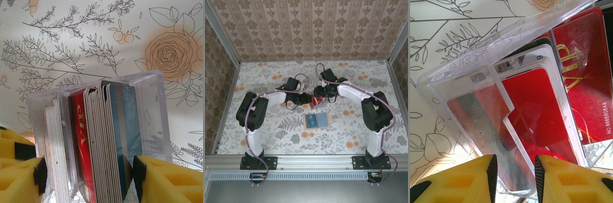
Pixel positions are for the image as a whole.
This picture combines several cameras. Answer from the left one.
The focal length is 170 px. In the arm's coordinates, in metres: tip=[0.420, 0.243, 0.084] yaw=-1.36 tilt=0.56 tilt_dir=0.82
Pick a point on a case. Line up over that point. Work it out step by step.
Case: at (150, 110)
Where the gripper would land: (113, 139)
Offset right in the picture ≈ 0.034 m
Offset up in the picture ≈ 0.028 m
Picture right, in the arm's axes = (cos(yaw), sin(yaw)) = (cos(-1.36), sin(-1.36)) = (0.209, -0.978)
Picture up, in the arm's axes = (-sin(yaw), cos(yaw)) = (0.978, 0.209)
Move = offset right × picture right + offset up × picture up = 0.034 × (0.209, -0.978) + 0.028 × (0.978, 0.209) = (0.034, -0.027) m
New position = tip + move = (0.420, 0.243) + (0.034, -0.027) = (0.454, 0.216) m
Length of the move = √(0.034² + (-0.027)²) = 0.043 m
Already lined up (within 0.02 m)? 0.043 ≥ 0.02, so no
